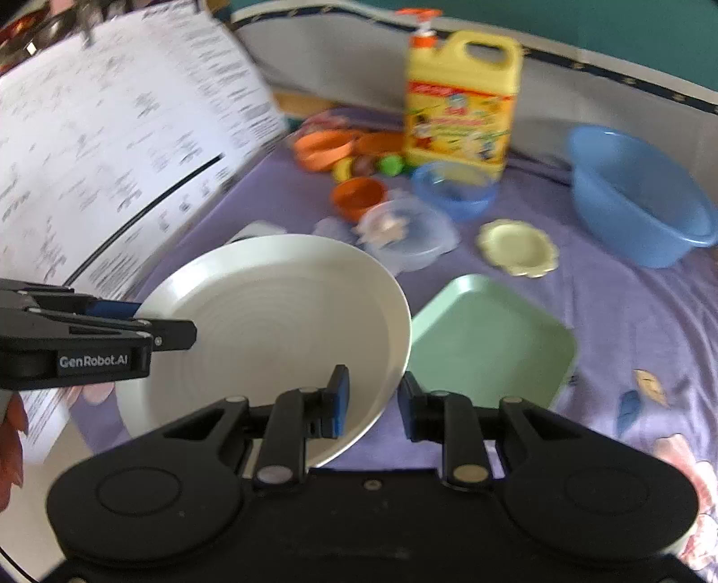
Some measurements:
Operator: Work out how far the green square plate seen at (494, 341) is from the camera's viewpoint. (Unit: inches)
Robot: 11.7 inches
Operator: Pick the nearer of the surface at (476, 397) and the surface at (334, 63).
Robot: the surface at (476, 397)
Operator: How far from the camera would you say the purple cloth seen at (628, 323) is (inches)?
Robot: 11.8 inches
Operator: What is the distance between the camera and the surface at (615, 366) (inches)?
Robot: 10.5 inches
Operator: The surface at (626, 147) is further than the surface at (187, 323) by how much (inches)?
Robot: 8.8 inches
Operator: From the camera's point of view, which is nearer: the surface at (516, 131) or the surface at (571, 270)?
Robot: the surface at (571, 270)
